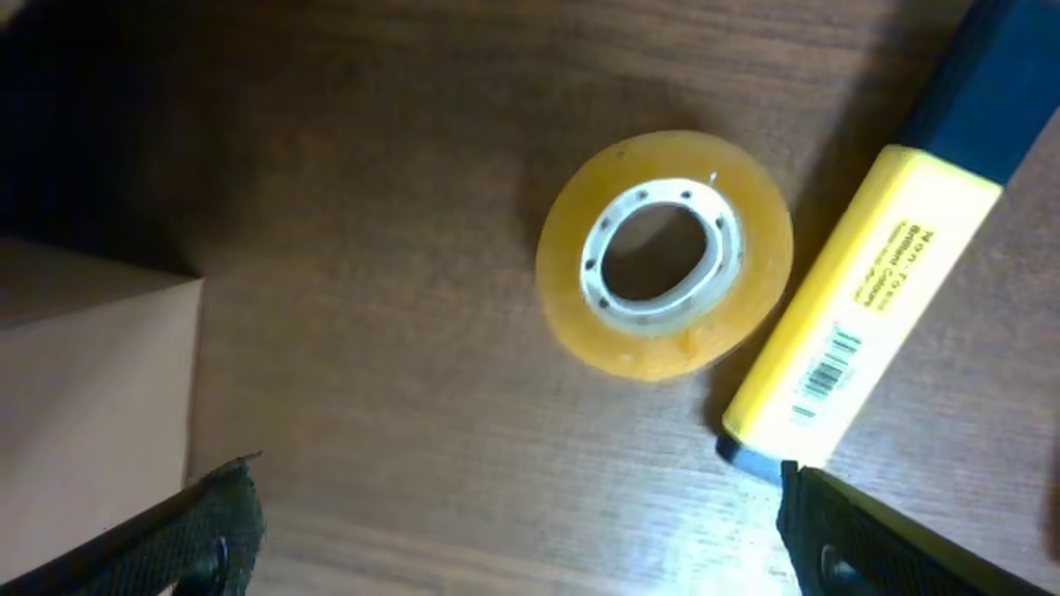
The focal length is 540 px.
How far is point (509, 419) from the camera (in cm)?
15.0
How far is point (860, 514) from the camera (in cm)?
7.4
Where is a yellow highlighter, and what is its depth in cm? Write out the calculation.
Location: (936, 179)
Edges: (850, 205), (950, 267)
Span in the image = √((950 - 850)² + (267 - 205)²) = 118 px
True span ≈ 2.5 cm
Distance from the camera = focal length · true span / span in the image = 540 · 2.5 / 118 = 11.4 cm
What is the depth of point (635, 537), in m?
0.155
